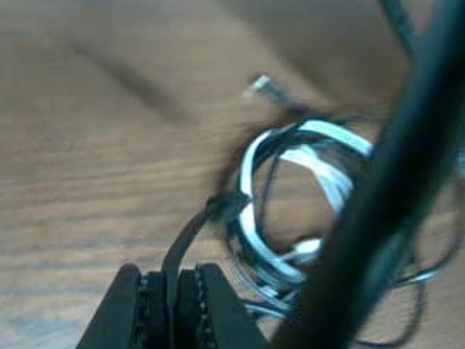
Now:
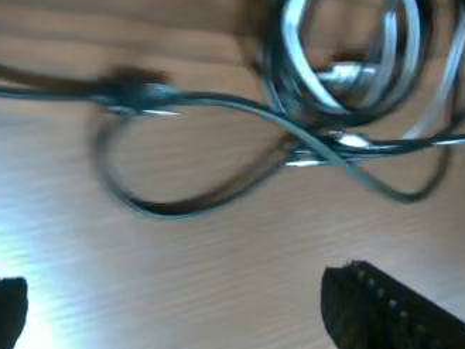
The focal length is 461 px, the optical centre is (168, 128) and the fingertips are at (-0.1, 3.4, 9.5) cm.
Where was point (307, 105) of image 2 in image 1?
[281, 280]
